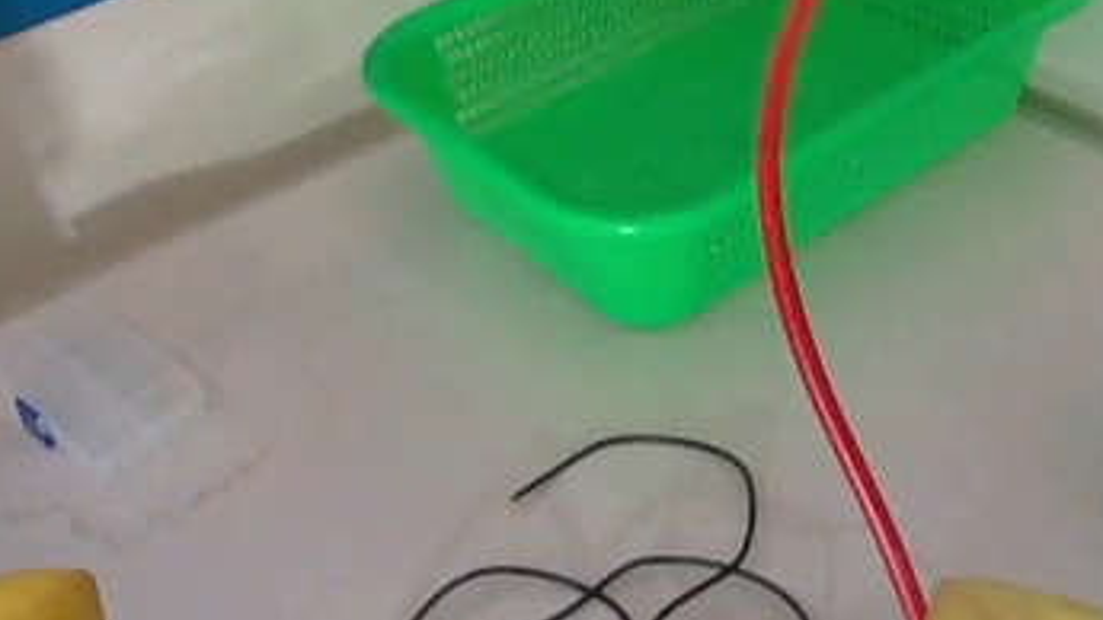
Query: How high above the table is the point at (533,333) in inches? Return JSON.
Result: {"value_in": 0.0}
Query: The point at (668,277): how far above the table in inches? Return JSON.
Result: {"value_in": 2.0}
